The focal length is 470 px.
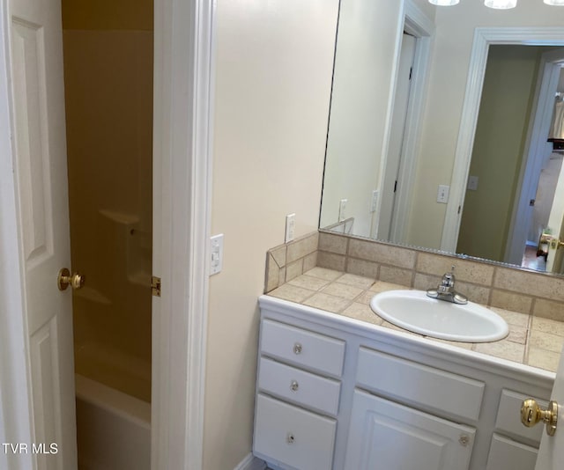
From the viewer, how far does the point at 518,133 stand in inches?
70.6

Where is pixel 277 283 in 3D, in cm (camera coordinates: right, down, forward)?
(-2, 19, 184)

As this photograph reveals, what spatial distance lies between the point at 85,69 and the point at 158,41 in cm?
119

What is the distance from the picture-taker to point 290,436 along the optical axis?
176 cm

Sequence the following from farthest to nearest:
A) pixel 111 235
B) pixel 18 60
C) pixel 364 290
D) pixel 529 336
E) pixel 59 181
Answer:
1. pixel 111 235
2. pixel 364 290
3. pixel 529 336
4. pixel 59 181
5. pixel 18 60

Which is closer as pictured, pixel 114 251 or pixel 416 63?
pixel 416 63

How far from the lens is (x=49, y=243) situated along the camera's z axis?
1252 millimetres

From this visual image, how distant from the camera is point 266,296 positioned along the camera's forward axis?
1737 millimetres

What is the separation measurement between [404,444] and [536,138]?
1.21 metres

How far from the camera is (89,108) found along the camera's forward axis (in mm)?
2248

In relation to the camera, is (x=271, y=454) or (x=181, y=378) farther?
(x=271, y=454)

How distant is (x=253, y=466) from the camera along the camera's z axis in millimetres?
1882

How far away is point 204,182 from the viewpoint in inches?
50.8

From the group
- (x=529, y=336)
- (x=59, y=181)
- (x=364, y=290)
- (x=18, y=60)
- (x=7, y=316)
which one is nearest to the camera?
(x=7, y=316)

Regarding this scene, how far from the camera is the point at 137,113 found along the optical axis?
2.16 meters

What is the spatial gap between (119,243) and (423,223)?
1453 mm

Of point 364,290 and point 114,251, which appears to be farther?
point 114,251

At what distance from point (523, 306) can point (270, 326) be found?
95 centimetres

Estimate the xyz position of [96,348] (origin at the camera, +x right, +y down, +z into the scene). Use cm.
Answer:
(-100, 62, 254)

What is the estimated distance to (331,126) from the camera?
80.7 inches

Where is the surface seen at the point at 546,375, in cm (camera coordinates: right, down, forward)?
(74, 39, 132)

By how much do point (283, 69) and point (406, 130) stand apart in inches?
27.6

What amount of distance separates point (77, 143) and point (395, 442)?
195cm
